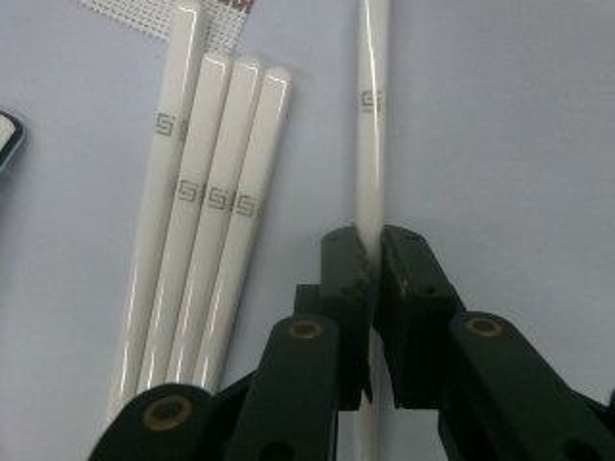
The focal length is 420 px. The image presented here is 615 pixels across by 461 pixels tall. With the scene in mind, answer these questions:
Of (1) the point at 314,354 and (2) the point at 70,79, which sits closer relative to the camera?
(1) the point at 314,354

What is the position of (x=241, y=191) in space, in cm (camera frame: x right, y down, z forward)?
(-1.7, -1.0, 10.6)

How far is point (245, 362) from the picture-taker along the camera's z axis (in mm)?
115

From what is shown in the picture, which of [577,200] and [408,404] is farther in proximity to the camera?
[577,200]

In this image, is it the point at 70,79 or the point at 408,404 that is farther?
the point at 70,79

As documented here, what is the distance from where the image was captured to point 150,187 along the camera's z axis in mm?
109

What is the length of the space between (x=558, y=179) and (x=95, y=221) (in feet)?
0.407

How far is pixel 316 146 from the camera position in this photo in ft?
0.359

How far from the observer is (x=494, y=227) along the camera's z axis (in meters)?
0.107

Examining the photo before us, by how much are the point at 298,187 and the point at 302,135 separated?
0.014 m

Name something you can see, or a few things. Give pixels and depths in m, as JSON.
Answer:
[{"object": "single white chopstick", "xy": [369, 145], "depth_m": 0.108}]

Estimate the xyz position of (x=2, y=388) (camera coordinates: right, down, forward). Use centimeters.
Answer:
(-8.7, 4.5, 12.3)

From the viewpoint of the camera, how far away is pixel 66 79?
11.4 centimetres

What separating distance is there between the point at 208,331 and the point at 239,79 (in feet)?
0.214

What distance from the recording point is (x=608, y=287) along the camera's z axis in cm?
10.5

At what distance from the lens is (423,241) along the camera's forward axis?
0.097 metres

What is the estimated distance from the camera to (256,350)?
115mm

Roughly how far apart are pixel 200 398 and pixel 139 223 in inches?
2.53
